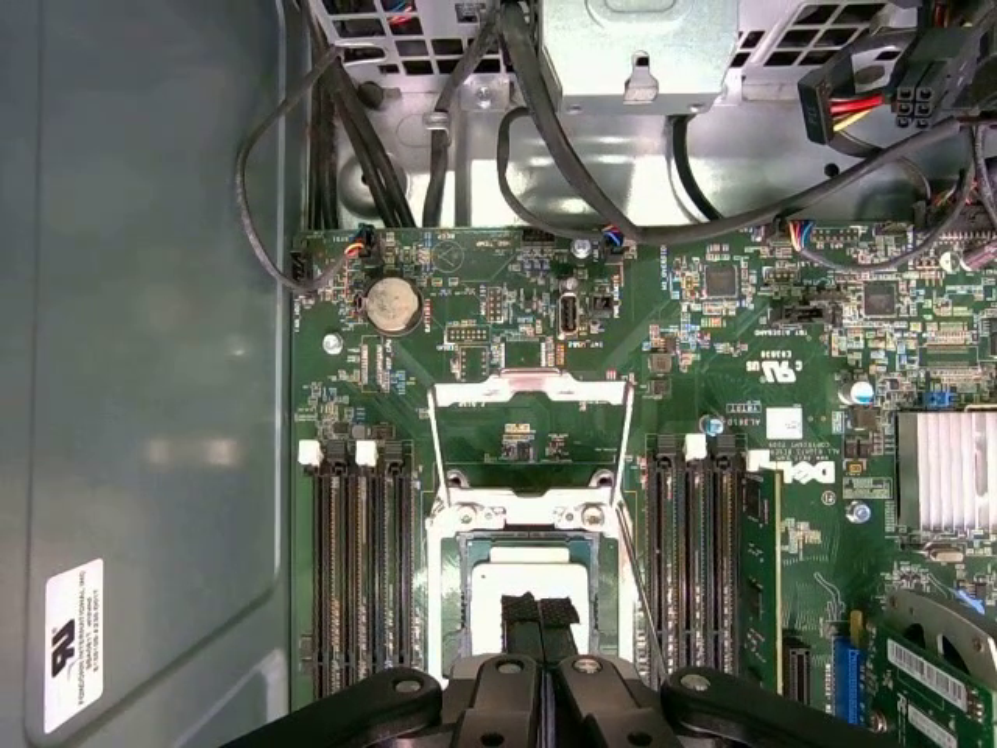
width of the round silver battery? 0.021 m.
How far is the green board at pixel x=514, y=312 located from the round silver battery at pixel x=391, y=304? 0.046 m.
